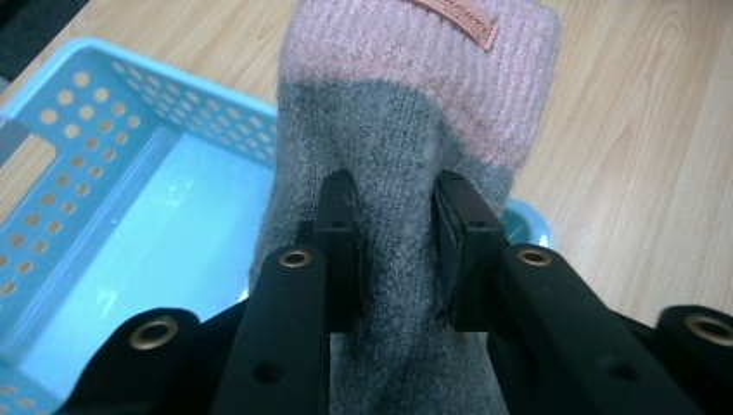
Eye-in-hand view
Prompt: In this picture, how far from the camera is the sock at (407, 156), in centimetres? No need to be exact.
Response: 10 cm, roughly.

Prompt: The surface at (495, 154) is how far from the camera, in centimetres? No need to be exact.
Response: 12 cm.

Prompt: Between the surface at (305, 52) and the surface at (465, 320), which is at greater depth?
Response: The more distant is the surface at (305, 52).

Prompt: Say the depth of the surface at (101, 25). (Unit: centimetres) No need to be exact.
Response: It's roughly 35 cm from the lens.

